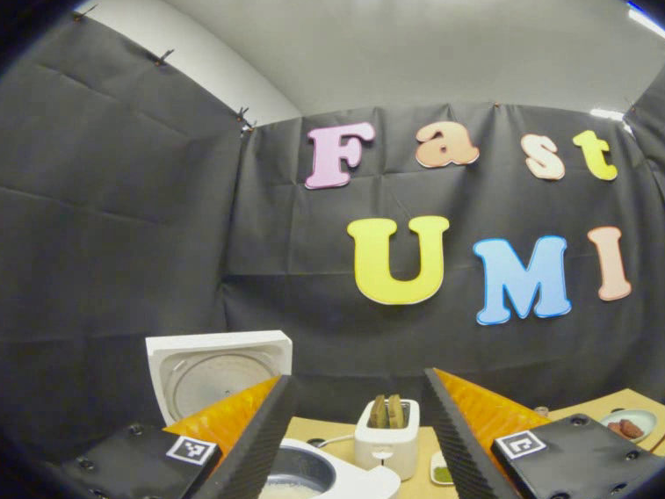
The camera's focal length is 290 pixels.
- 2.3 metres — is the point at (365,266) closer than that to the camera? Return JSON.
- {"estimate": true}
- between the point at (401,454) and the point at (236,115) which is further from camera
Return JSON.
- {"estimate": "point at (236,115)"}
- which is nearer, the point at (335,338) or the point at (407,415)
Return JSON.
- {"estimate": "point at (407,415)"}
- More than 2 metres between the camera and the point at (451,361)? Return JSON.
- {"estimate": false}
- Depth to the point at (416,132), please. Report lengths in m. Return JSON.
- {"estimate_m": 1.042}
